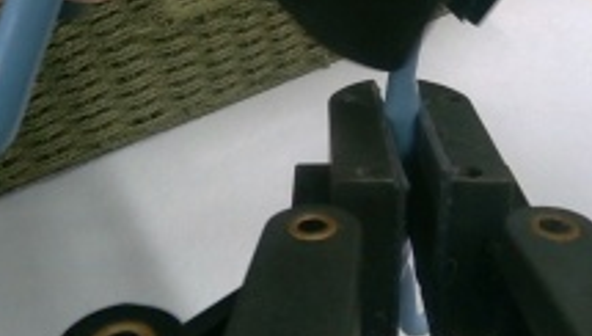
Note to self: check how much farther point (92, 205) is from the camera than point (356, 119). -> ~24.8 cm
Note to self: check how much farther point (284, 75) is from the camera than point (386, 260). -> ~31.7 cm
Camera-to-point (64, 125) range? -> ~34.6 cm
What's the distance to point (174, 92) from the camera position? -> ~36.7 cm
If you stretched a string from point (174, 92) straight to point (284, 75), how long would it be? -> ~7.4 cm
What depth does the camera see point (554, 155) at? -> ~33.7 cm
